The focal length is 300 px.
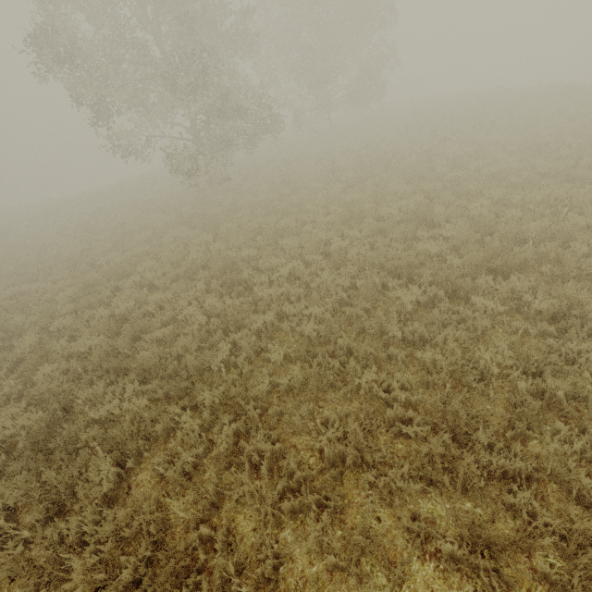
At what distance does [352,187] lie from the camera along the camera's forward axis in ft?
42.5

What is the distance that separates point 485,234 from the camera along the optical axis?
24.8 ft

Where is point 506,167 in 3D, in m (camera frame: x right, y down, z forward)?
(7.27, -4.43, 10.23)

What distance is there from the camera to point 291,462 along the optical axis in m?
3.80

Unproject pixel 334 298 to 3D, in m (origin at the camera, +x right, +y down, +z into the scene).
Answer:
(0.86, 0.05, 6.64)

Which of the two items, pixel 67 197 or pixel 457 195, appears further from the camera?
pixel 67 197

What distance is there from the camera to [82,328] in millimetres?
7863

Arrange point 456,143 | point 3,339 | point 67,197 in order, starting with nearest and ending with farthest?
1. point 3,339
2. point 456,143
3. point 67,197

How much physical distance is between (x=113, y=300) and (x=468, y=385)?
32.0ft

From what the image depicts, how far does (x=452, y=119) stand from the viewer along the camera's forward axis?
18.4 meters

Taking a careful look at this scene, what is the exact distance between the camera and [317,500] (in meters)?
3.57

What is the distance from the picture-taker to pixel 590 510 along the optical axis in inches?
121

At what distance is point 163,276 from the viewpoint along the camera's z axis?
31.2 feet

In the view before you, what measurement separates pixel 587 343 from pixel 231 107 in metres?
15.8

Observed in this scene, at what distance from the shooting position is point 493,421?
3.72 m

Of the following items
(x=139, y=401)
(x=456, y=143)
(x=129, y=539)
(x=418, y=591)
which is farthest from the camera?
(x=456, y=143)

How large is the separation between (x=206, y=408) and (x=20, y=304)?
9150mm

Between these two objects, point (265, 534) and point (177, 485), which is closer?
point (265, 534)

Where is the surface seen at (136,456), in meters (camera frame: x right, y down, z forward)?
(-2.51, 2.52, 4.66)

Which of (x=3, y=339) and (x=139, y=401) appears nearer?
(x=139, y=401)

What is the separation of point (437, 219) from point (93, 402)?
9.67 metres

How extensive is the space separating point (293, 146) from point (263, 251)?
18.2 metres
